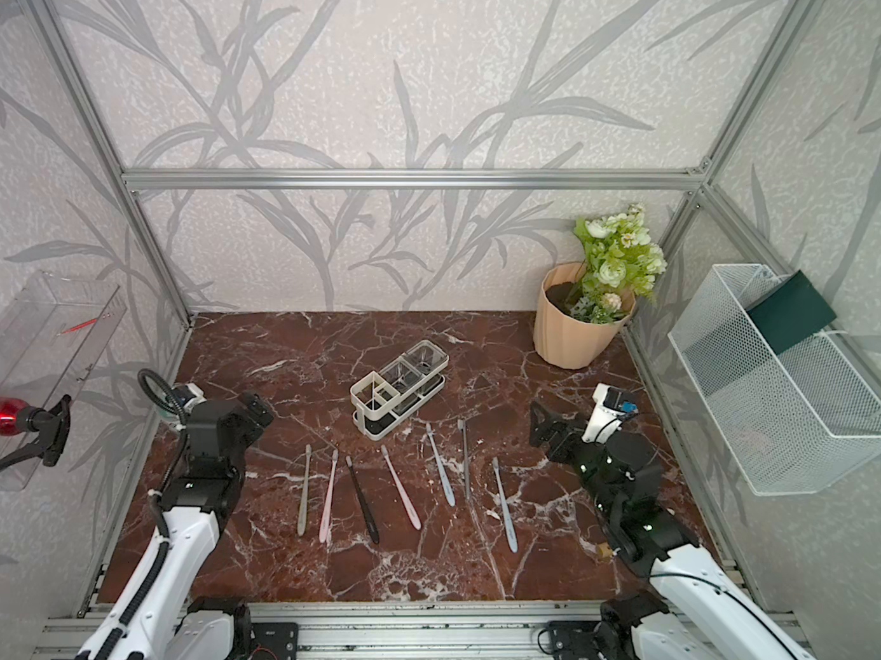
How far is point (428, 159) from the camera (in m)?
0.955
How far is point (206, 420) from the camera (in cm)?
61.3
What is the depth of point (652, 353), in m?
1.191
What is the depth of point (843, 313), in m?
0.690
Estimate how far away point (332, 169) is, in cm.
96.5
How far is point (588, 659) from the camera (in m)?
0.737
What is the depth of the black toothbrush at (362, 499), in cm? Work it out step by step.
Edges: (347, 455), (378, 543)
Physical size ≈ 18.1 cm
Apparent size = sqrt((378 - 347)^2 + (543 - 455)^2) = 93 px
Focal length ≈ 470 px
Distance from the camera = focal length * physical size / apparent size = 470 * 18.1 / 93 = 91.5 cm
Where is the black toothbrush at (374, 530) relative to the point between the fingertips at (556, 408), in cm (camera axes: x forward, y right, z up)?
7.1, -31.3, -23.6
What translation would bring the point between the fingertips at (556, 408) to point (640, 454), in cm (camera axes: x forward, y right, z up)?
-21.1, 3.0, -3.5
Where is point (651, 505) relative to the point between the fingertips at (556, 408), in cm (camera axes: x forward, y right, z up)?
-18.4, 5.9, -10.9
